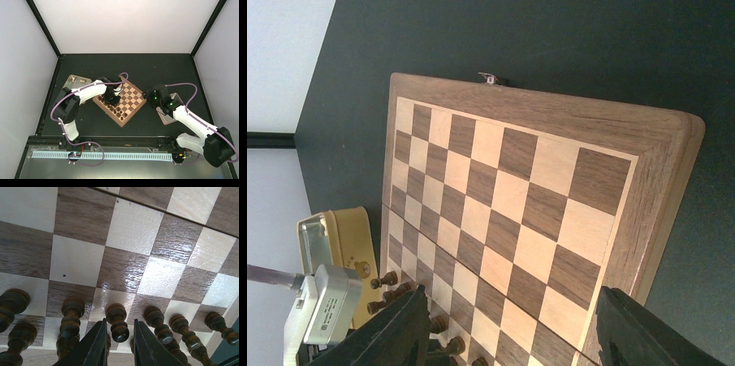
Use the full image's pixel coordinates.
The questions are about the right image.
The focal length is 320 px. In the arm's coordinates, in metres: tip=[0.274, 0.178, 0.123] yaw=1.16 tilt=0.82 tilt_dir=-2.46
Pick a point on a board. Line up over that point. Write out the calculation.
Board: at (653, 174)
Going straight down, the gripper lands at: (637, 247)
Gap right in the picture ≈ 0.006 m
Gap up in the picture ≈ 0.036 m
Picture right, in the arm's axes = (cos(yaw), sin(yaw)) = (cos(1.16), sin(1.16)) = (0.399, 0.917)
Picture up, in the arm's axes = (-sin(yaw), cos(yaw)) = (-0.917, 0.399)
Move = gap right × picture right + gap up × picture up = 0.006 × (0.399, 0.917) + 0.036 × (-0.917, 0.399) = (-0.031, 0.020) m
New position = tip + move = (0.274, 0.178) + (-0.031, 0.020) = (0.243, 0.198) m
Length of the move = √((-0.031)² + 0.020²) = 0.037 m
Lined up to begin with (within 0.02 m)? 0.037 ≥ 0.02, so no
